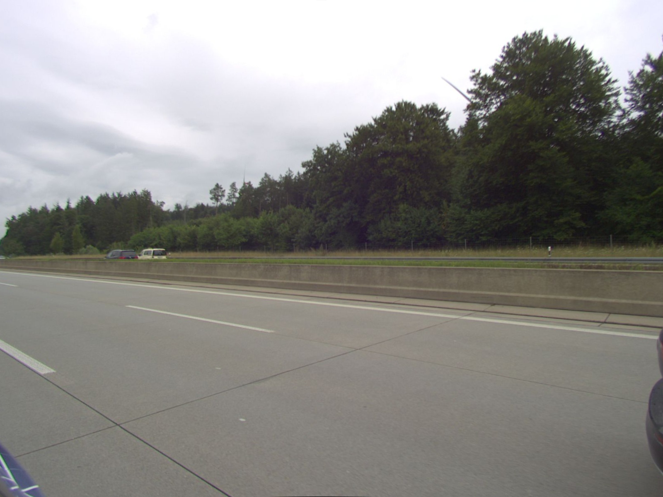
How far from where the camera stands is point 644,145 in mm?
38652

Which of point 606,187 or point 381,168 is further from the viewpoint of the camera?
point 381,168

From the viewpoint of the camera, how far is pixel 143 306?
38.1 feet

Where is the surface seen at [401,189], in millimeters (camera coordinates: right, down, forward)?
(9031, -7435, 53671)

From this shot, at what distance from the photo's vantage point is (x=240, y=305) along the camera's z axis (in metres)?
11.6

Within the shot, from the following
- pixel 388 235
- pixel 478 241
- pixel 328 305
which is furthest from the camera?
pixel 388 235

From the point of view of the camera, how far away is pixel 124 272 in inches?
987

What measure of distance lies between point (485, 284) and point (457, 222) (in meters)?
38.9

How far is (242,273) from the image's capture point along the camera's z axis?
57.4 ft

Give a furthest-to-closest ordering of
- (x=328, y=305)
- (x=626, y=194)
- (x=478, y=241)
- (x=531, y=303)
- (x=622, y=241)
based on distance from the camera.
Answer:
(x=478, y=241) > (x=622, y=241) > (x=626, y=194) > (x=328, y=305) > (x=531, y=303)

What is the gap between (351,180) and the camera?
61704 millimetres

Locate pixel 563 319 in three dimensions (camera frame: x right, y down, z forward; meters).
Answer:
(4.74, 1.41, 8.56)

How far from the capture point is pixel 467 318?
8.80 metres

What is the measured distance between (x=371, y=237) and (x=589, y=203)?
2546 cm

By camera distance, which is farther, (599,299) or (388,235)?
(388,235)

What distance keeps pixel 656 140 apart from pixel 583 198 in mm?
7383

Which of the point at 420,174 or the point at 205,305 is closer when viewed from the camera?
the point at 205,305

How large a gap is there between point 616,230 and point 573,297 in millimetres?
36178

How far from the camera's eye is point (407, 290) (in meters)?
12.2

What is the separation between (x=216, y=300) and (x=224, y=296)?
1.13m

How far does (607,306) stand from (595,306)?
232 millimetres

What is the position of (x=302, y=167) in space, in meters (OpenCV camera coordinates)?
(-4.60, -12.44, 65.44)

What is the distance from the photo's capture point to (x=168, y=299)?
13.2 metres
